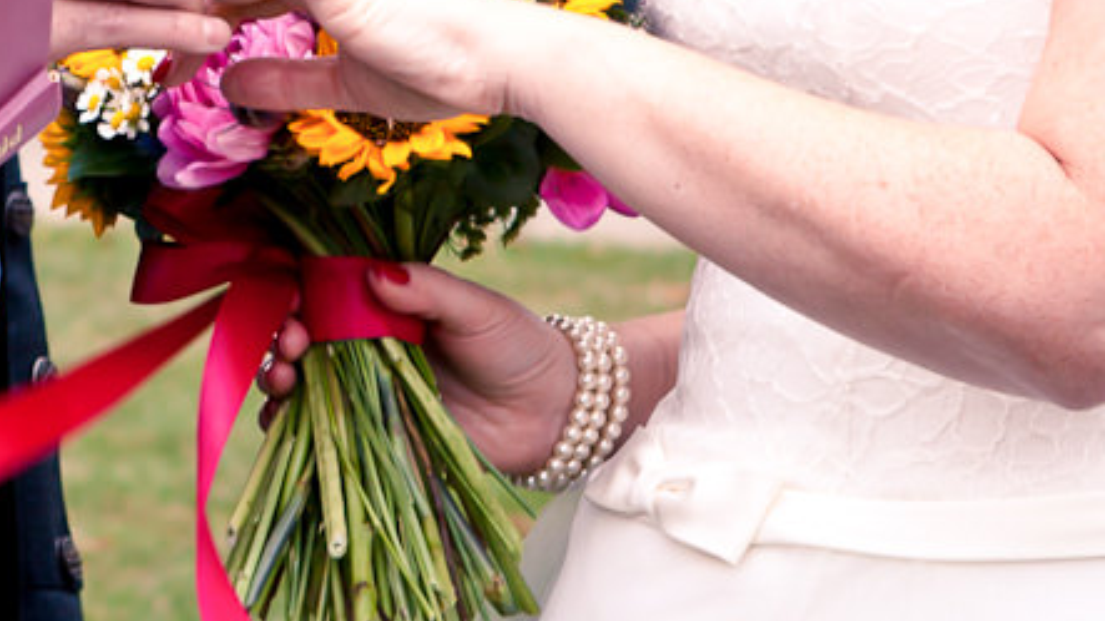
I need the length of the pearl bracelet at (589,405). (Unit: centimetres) I'd guess 8 centimetres.
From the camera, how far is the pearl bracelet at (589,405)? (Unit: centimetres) 141 centimetres or so.
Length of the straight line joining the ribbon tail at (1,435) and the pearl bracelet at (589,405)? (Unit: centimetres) Estimated: 32 centimetres.
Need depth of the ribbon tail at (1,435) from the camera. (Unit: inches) Roughly 49 inches.
